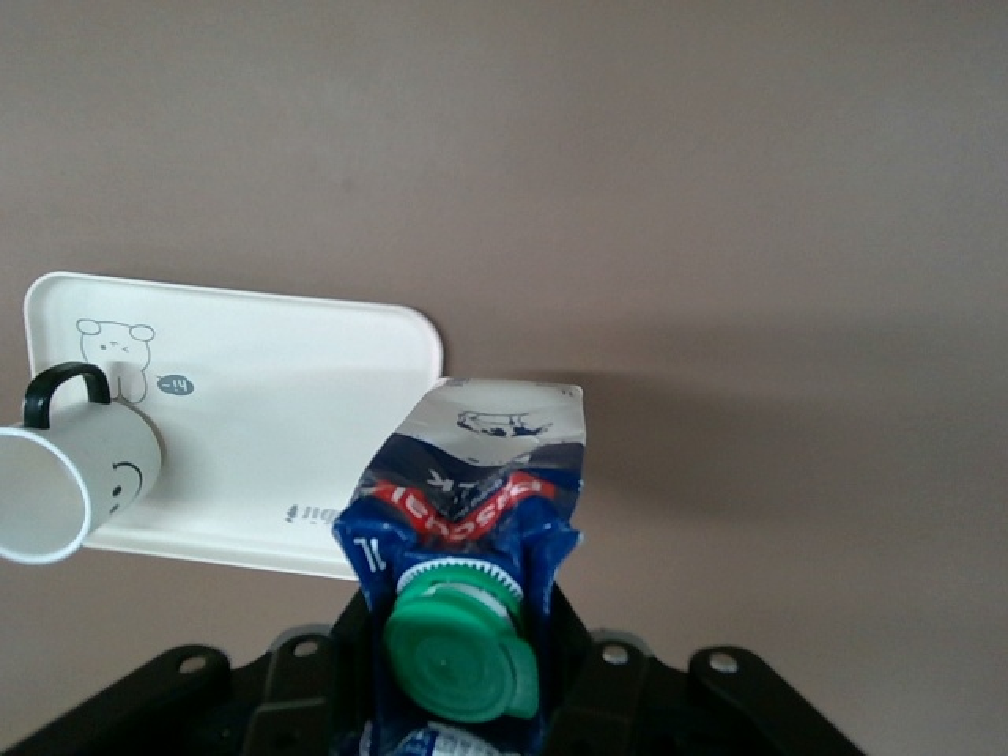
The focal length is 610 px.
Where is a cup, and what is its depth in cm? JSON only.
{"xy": [74, 465], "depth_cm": 39.6}
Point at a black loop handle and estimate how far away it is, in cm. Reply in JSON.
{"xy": [40, 392], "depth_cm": 40.1}
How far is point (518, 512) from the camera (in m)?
0.125
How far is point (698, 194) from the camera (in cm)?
40.1
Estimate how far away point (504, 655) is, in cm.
11.2
